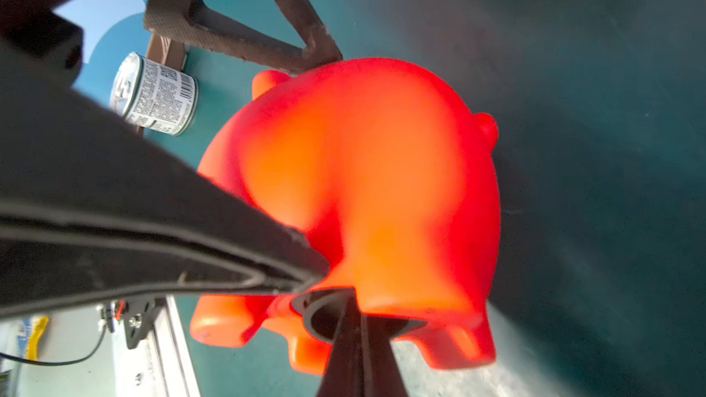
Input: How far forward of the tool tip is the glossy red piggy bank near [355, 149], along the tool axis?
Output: 0.019 metres
